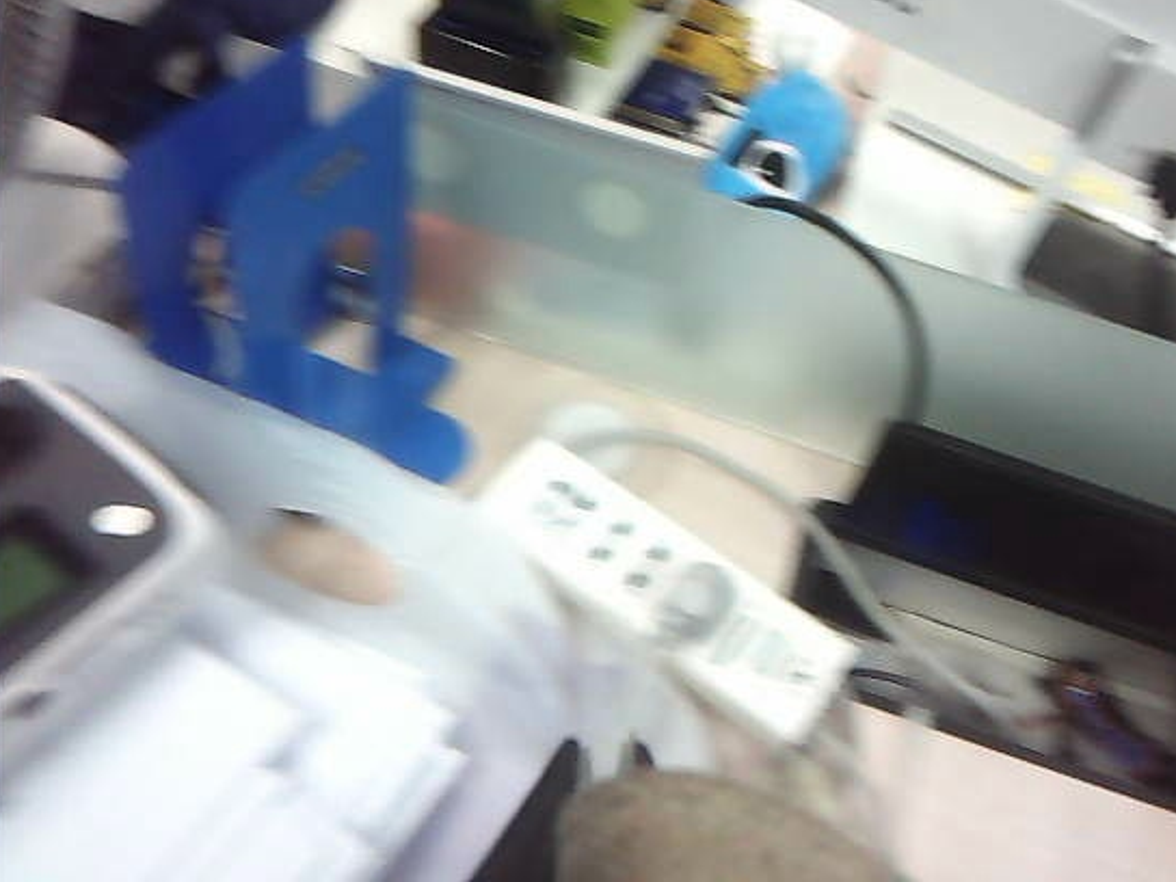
Look at the blue stand located at 217,158: is the white power strip to its left or its right in the photo?
Answer:
right
Hey, quick question: would the white power strip be too wide for the gripper if the fingers open to 10 cm? Reply YES or NO.
Answer:
NO
is the blue stand located at 217,158 down or up from the white power strip in the photo? one word answer
Answer:
up
